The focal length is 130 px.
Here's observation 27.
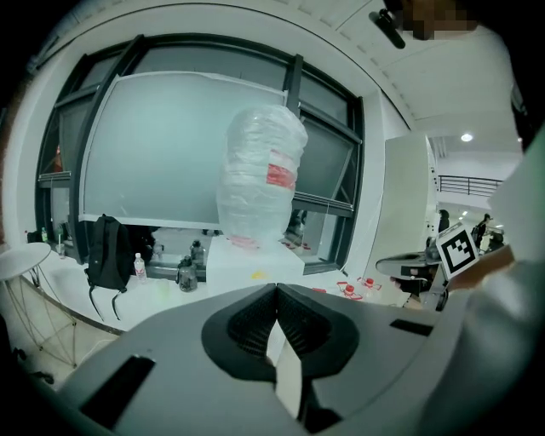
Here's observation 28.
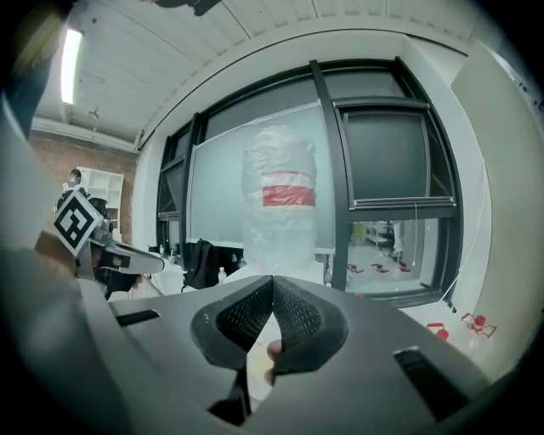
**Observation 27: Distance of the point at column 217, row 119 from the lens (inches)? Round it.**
30 inches

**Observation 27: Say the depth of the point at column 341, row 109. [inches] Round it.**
48 inches

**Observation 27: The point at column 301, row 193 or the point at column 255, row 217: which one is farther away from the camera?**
the point at column 301, row 193

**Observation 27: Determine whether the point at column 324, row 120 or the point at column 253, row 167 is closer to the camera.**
the point at column 253, row 167

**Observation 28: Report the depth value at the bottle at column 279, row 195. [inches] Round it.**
14 inches

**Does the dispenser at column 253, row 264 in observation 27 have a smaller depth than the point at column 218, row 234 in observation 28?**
yes

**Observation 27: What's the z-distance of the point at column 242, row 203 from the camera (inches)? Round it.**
13 inches

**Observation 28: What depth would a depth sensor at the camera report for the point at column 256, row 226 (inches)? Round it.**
14 inches

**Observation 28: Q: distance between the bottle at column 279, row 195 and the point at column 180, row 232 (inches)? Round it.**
62 inches

